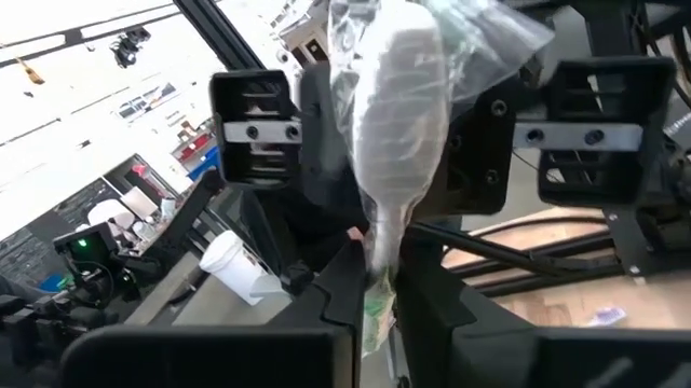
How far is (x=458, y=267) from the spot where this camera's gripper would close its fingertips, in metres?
0.596

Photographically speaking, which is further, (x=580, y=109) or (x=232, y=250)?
(x=232, y=250)

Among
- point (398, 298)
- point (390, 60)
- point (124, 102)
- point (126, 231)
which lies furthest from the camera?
point (124, 102)

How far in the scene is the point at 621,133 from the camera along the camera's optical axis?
130 mm

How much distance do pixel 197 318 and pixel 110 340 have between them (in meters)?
3.423

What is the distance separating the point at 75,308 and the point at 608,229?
822mm

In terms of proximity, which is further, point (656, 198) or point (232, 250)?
point (232, 250)

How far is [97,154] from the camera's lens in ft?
12.444

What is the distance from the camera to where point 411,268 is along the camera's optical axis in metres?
0.084

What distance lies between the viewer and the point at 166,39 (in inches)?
171.28

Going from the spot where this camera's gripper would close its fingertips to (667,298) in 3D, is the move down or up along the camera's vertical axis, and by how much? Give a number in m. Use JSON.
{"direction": "down", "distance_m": 0.106}

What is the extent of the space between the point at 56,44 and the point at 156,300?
2223 mm

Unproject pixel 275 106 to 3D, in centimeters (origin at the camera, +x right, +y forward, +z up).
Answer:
(-3.2, 16.2, 4.1)

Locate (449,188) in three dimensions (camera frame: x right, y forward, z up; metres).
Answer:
(0.040, 0.135, 0.003)

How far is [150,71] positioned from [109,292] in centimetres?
452.3

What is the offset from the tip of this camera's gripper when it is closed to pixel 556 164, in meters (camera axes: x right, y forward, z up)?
(0.077, 0.036, 0.031)

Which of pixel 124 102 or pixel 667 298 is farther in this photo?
pixel 124 102

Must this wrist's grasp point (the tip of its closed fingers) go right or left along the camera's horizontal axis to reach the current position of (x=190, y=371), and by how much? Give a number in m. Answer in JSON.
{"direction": "left", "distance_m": 0.026}

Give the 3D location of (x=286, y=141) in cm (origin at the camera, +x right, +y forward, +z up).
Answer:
(-2.7, 16.1, 2.5)

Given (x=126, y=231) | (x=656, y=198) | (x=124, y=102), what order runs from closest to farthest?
(x=656, y=198)
(x=126, y=231)
(x=124, y=102)

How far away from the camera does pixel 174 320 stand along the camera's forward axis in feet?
9.300

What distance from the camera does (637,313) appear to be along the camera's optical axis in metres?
0.430

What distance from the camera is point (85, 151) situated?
372.6 centimetres

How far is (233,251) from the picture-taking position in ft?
9.459

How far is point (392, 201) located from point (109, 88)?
4.906 meters

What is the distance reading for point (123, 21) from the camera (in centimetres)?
256.3

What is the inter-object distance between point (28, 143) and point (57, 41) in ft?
5.878
